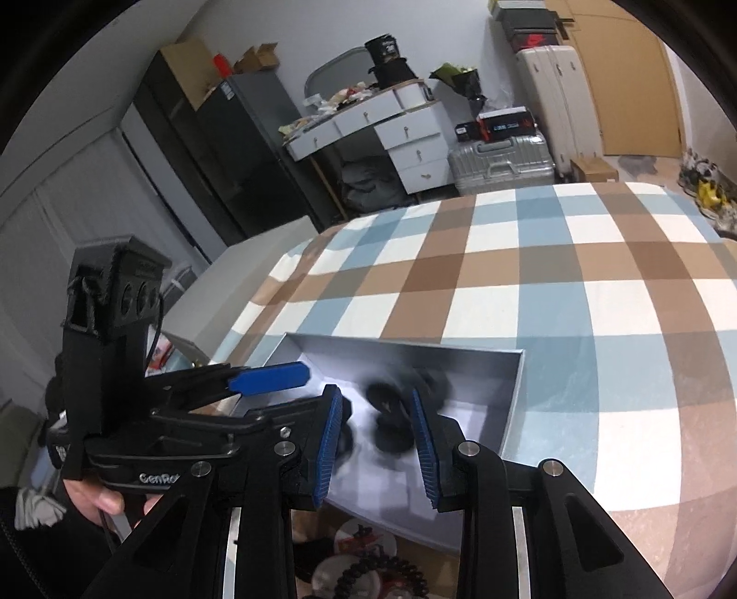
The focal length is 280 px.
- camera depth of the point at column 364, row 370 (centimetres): 20.9
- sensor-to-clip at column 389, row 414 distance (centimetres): 19.1
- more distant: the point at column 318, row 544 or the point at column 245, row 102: point at column 245, row 102
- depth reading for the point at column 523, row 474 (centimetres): 6.5
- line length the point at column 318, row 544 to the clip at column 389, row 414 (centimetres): 10.7
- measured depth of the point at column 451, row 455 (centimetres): 7.5
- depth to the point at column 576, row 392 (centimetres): 14.8
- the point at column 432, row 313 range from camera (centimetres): 26.3
